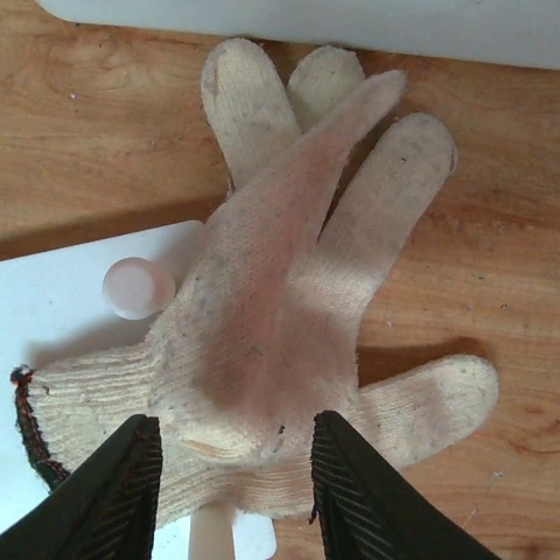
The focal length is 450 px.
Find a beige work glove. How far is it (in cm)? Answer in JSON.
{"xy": [246, 356], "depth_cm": 12.4}
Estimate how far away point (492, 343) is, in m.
0.18
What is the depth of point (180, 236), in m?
0.15
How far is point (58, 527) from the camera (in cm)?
5.4
